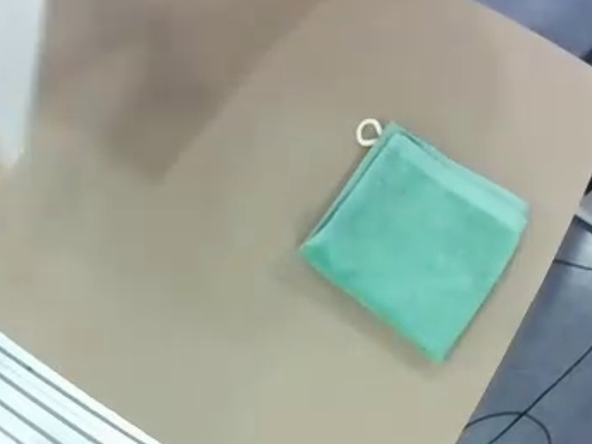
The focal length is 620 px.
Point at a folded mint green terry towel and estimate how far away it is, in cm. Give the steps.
Pixel: (417, 241)
Endpoints: (338, 196), (493, 288)
Size in the image = sqrt((493 - 338)^2 + (288 - 196)^2) = 180 px
Physical size ≈ 17.4 cm
Distance = focal length * physical size / size in the image = 620 * 17.4 / 180 = 59.9 cm
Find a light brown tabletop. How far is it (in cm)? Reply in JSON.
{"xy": [160, 238], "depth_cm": 63.0}
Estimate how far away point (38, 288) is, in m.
0.630
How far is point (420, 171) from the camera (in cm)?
59.9
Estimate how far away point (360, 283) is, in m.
0.581
